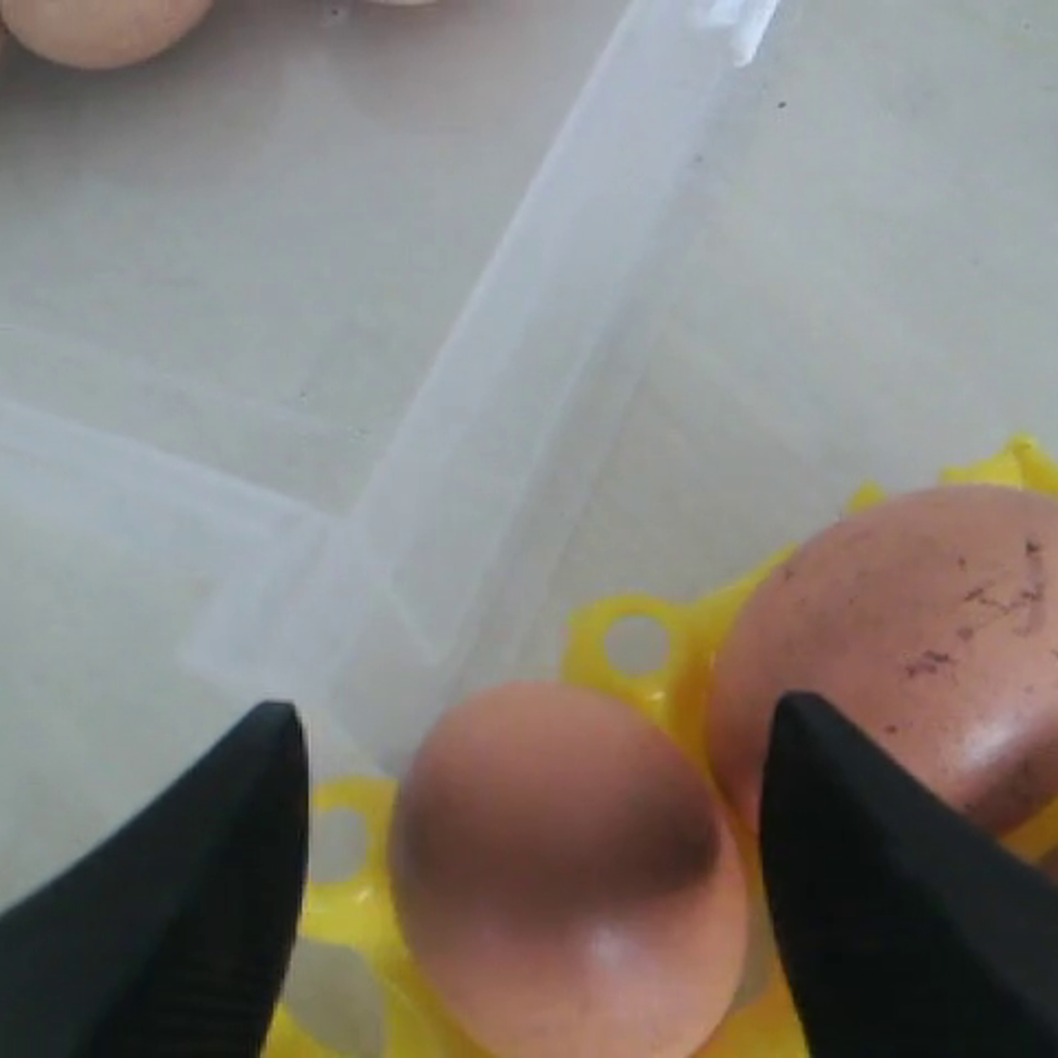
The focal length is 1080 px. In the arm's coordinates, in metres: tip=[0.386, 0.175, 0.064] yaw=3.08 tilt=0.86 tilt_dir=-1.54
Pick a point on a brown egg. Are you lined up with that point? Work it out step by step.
Brown egg: at (569, 887)
Where the gripper would land if it went straight down: (541, 795)
Gap right in the image: about 0.004 m
Gap up in the image: about -0.010 m
Image right, in the arm's axes = (cos(yaw), sin(yaw)) = (cos(3.08), sin(3.08)) = (-0.998, 0.062)
Image up, in the arm's axes = (-sin(yaw), cos(yaw)) = (-0.062, -0.998)
Move = gap right * image right + gap up * image up = 0.004 * (-0.998, 0.062) + (-0.010) * (-0.062, -0.998) = (-0.003, 0.010) m
Goal = tip + move = (0.386, 0.175) + (-0.003, 0.010) = (0.383, 0.185) m
Distance to move = sqrt((-0.003)^2 + 0.010^2) = 0.010 m
Lined up (within 0.02 m)? 0.010 < 0.02, so yes
